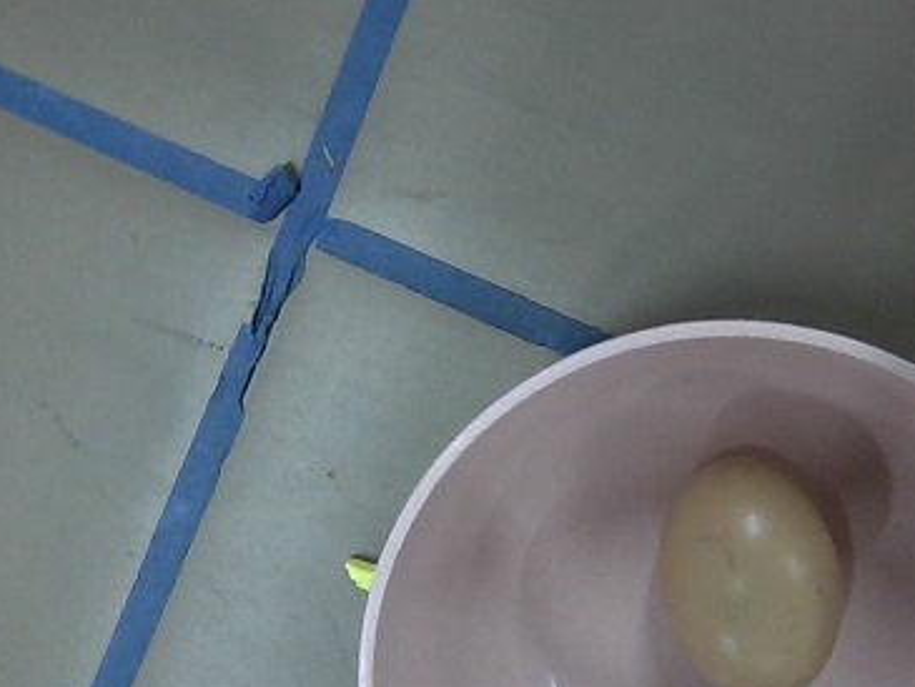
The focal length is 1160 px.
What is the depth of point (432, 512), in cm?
23.8
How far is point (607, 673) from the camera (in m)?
0.30
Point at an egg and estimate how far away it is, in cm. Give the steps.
Position in the image: (750, 567)
Opposite edges: (667, 612), (836, 549)
Size in the image = √((836 - 667)² + (612 - 549)²) = 180 px
Actual size ≈ 4.1 cm
Depth = focal length × actual size / size in the image = 1160 × 4.1 / 180 = 26.4 cm
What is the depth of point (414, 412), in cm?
29.7
